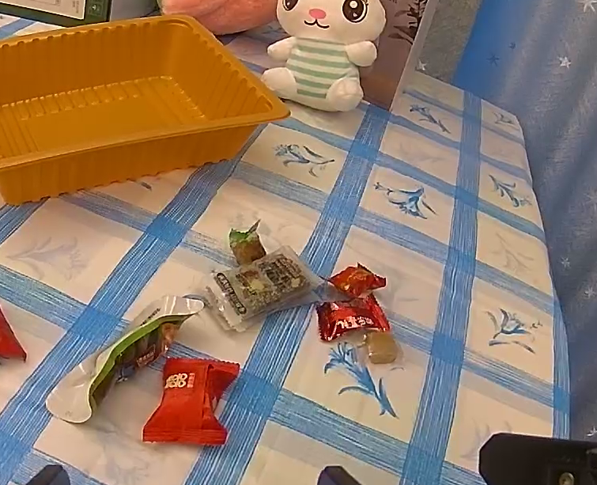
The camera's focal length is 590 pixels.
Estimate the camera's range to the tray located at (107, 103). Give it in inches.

22.6 in

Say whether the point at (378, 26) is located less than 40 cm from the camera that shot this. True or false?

false

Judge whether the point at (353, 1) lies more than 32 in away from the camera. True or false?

false

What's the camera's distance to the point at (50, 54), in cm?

53.9 cm

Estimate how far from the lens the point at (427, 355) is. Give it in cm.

43.7 cm

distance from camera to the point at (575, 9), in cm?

75.1 cm

